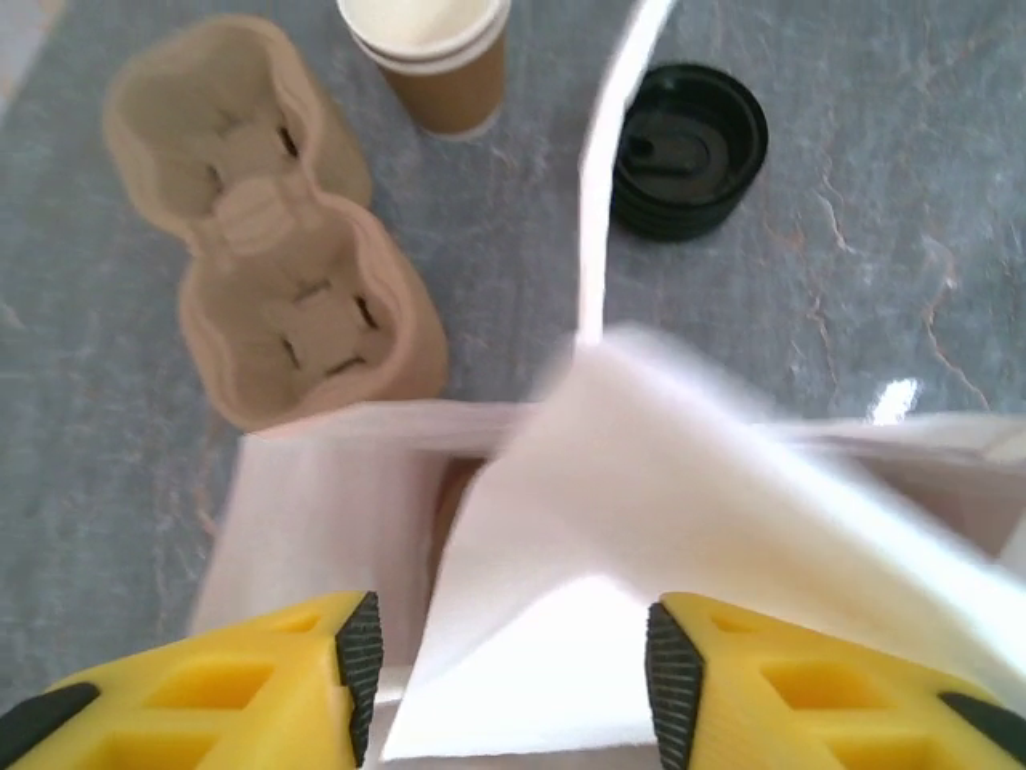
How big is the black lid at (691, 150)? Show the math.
Physical size ≈ 9.3 cm
Endpoints: (670, 239), (712, 69)
Apparent size = sqrt((712 - 670)^2 + (239 - 69)^2) = 175 px
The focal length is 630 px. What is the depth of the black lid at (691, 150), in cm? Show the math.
Depth = focal length * physical size / apparent size = 630 * 9.3 / 175 = 33.5 cm
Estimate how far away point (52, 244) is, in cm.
42.6
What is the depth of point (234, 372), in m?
0.29
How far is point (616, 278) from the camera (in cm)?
38.7
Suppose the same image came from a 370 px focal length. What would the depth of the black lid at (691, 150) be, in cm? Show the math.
Depth = focal length * physical size / apparent size = 370 * 9.3 / 175 = 19.7 cm
